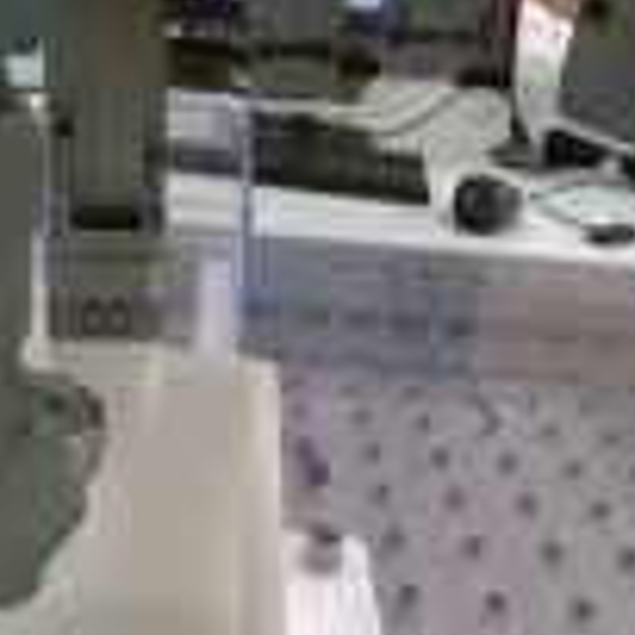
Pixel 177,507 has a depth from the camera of 20 centimetres.
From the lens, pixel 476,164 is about 116 centimetres away.
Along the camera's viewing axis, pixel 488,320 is 44 centimetres out.
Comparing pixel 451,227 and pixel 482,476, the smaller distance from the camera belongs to pixel 482,476.
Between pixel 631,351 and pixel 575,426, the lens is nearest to pixel 575,426.
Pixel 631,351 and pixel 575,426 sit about 10 centimetres from each other.
